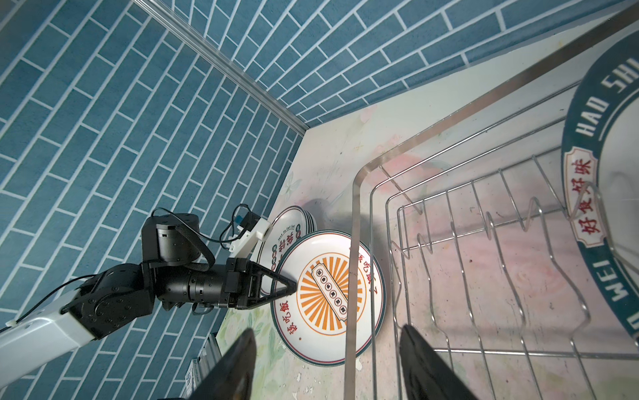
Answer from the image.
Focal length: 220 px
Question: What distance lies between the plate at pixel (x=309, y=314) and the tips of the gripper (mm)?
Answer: 263

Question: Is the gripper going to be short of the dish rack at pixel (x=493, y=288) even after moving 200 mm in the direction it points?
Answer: no

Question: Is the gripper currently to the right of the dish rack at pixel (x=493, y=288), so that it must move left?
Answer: no

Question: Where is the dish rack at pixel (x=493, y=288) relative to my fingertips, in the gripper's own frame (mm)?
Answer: 181 right; 89 down; 114 forward

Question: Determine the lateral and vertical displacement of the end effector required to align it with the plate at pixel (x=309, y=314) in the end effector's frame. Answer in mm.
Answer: 20 left; 196 down

